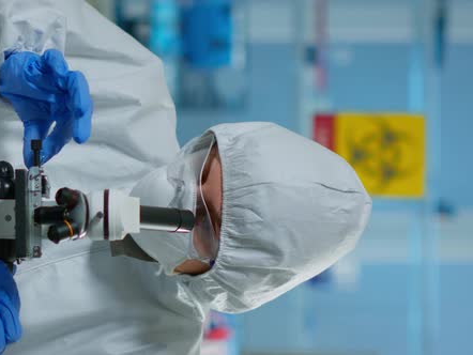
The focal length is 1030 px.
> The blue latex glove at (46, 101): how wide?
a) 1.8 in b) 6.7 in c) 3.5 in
c
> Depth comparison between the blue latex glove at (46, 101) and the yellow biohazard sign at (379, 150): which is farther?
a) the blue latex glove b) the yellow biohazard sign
b
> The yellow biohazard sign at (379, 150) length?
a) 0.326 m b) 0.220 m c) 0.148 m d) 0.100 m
a
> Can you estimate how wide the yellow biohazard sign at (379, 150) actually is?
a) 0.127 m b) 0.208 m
b
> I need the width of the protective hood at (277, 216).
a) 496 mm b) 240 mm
b
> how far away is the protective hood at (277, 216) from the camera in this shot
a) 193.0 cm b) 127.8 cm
b
